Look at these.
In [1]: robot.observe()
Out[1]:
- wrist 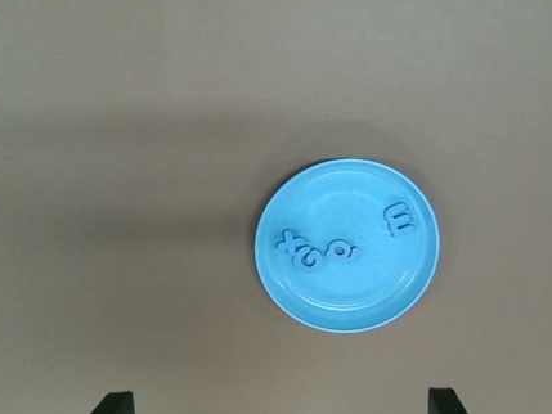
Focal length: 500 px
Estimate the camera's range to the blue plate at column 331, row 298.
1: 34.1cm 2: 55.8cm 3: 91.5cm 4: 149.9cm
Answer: 2
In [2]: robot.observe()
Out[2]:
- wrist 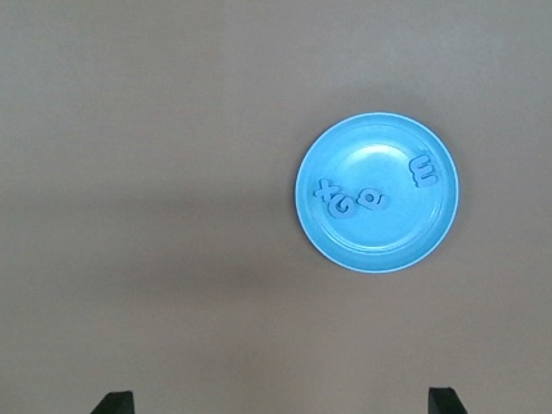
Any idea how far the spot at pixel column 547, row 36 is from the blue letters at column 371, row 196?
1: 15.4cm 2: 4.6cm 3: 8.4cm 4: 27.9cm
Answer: 4
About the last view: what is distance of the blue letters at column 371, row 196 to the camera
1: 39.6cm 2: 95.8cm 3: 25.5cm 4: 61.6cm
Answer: 4
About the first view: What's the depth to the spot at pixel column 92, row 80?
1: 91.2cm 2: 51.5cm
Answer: 2
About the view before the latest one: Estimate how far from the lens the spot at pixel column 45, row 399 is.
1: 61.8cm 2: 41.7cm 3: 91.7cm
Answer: 1
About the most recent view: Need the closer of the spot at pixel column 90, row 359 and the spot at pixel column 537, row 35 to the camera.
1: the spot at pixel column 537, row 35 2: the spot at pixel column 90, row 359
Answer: 1
